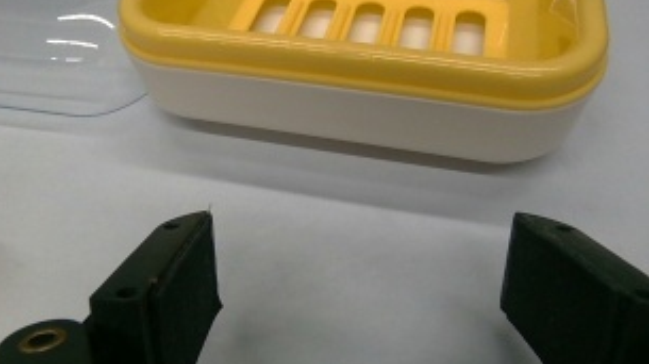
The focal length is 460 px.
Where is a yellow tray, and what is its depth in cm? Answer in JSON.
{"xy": [488, 39], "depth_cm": 15.3}
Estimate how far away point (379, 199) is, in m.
0.13
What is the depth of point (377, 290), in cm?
11.7
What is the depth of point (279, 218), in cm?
13.0
